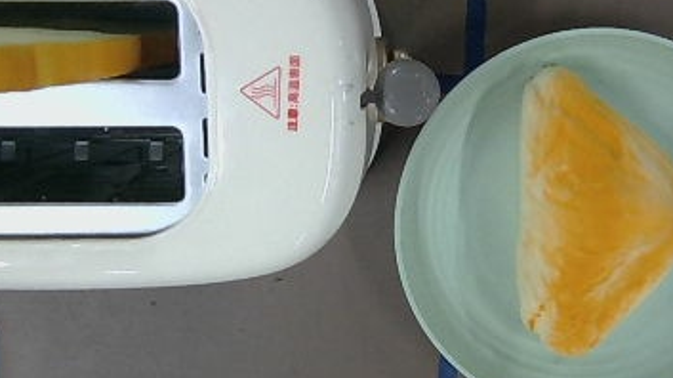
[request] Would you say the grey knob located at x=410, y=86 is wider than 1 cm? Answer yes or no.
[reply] Yes.
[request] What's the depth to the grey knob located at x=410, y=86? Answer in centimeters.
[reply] About 31.3 cm.
